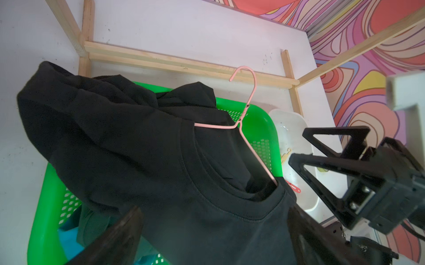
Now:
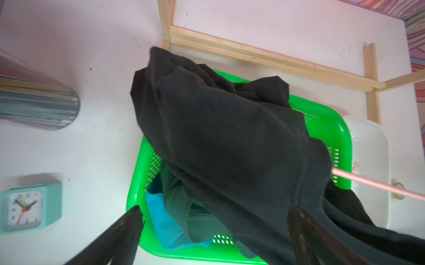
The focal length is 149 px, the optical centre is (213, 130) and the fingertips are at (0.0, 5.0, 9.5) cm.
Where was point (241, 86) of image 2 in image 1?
[165, 95]
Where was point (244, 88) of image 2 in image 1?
[169, 96]
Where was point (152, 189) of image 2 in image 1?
[68, 226]
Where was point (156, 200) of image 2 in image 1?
[73, 236]
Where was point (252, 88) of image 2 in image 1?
[176, 95]
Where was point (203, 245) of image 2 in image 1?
out of view
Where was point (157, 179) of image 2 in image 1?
[76, 213]
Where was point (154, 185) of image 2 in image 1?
[72, 220]
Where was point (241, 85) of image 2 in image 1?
[165, 93]
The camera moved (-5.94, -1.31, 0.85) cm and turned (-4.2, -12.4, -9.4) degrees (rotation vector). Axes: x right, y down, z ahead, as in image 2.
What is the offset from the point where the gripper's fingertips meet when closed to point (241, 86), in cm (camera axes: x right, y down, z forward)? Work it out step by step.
Match in image 1: (165, 95)
Lens distortion: small
With the camera's turn undone = (165, 95) rotated by (4.2, 12.4, 9.4) degrees = (205, 80)
Parallax in x = 205 − 241 = -36 px
Pixels from centre = 205 − 213 = -8 px
Depth = (focal length × move right − pixels from centre × move ahead) / parallax = (149 × (-5.94) − (-8) × 0.85) / (-36) = (-885.06 − (-6.8)) / (-36) = -878.26 / (-36) = 24.4 cm
Right of the camera ≈ 4.7 cm
Down from the camera ≈ -6.7 cm
Offset = (right, down, depth) − fingertips = (4.7, -6.7, 24.4) − (0.0, 5.0, 9.5) = (4.7, -11.7, 14.9) cm
Is that point where the fingertips would close? no
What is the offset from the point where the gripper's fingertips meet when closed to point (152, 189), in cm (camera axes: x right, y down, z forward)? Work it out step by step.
Match in image 1: (68, 226)
Lens distortion: small
With the camera's turn undone = (68, 226) rotated by (4.2, 12.4, 9.4) degrees = (114, 180)
Parallax in x = 114 − 152 = -38 px
Pixels from centre = 114 − 213 = -99 px
Depth = (focal length × move right − pixels from centre × move ahead) / parallax = (149 × (-5.94) − (-99) × 0.85) / (-38) = (-885.06 − (-84.15)) / (-38) = -800.91 / (-38) = 21.1 cm
Right of the camera ≈ -8.6 cm
Down from the camera ≈ 7.9 cm
Offset = (right, down, depth) − fingertips = (-8.6, 7.9, 21.1) − (0.0, 5.0, 9.5) = (-8.6, 2.9, 11.6) cm
Is that point where the fingertips would close? no
